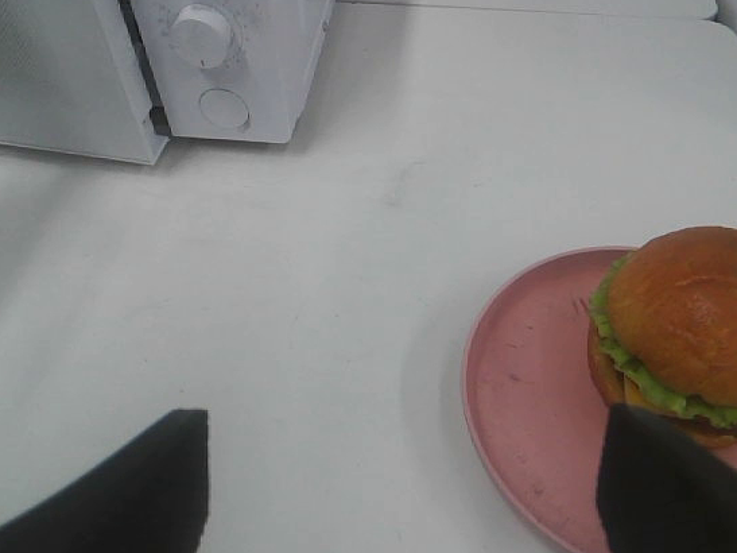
Question: For the fingertips to meet the microwave at pixel (x=231, y=50), what sideways, vertical and forward/back shift is required? Use centimeters. Roughly is fine.
Answer: left 11; up 5; forward 38

Question: To grab the burger at pixel (x=709, y=331), do I steer left or right?
Answer: right

Question: how far to the pink plate at pixel (x=534, y=401) from the fingertips
Use centimeters. Roughly is fine.
Answer: 28

Question: Along the gripper's pointing direction, how far is the fingertip plane from the burger at pixel (x=709, y=331)? Use centimeters. Roughly is fine.
Answer: 17

